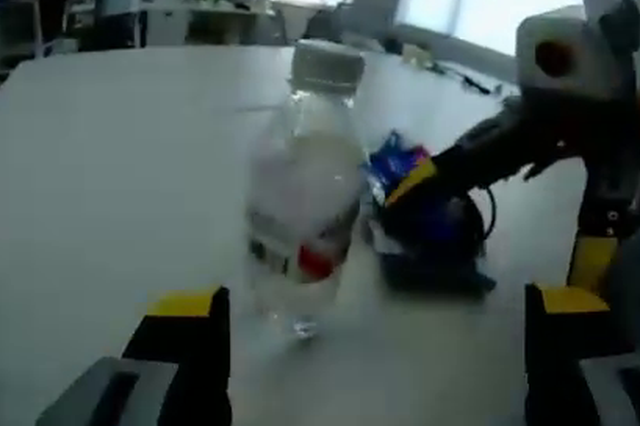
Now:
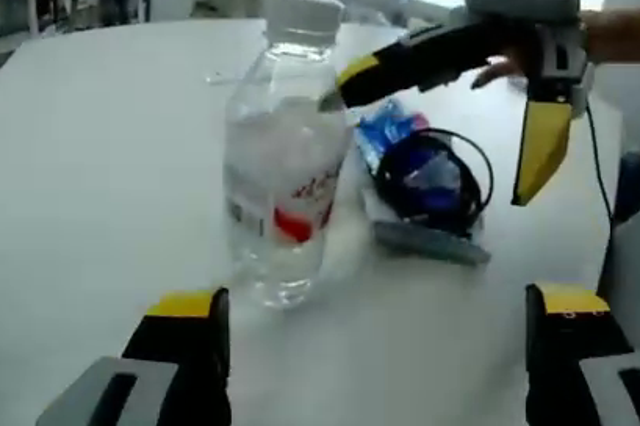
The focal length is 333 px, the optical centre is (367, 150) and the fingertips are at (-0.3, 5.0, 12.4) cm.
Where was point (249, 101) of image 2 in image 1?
[273, 143]
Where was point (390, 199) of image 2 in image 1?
[396, 231]
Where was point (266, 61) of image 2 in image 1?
[290, 106]
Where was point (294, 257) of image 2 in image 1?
[311, 291]
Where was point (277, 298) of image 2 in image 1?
[293, 330]
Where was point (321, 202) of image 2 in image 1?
[338, 239]
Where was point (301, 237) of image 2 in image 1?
[321, 274]
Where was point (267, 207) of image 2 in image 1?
[292, 246]
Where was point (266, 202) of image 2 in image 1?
[292, 242]
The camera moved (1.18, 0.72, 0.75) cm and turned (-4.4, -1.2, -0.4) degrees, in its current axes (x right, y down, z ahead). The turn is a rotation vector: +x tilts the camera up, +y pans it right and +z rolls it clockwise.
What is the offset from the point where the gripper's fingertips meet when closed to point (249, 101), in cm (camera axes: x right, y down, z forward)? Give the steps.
Same point in image 1: (273, 143)
Lens distortion: too large to triangulate
Estimated depth ≈ 13.1 cm
Right of the camera ≈ -4.9 cm
Down from the camera ≈ -2.0 cm
Offset = (right, down, depth) − fingertips = (-4.9, -2.0, 13.1) − (-0.3, 5.0, 12.4) = (-4.6, -7.0, 0.7) cm
Is that point where the fingertips would close? no
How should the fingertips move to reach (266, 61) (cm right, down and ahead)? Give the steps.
Same point in image 1: (290, 106)
Lens distortion: too large to triangulate
Estimated depth ≈ 13.0 cm
Right of the camera ≈ -4.2 cm
Down from the camera ≈ -3.7 cm
Offset = (right, down, depth) − fingertips = (-4.2, -3.7, 13.0) − (-0.3, 5.0, 12.4) = (-3.9, -8.7, 0.6) cm
Is that point where the fingertips would close? no
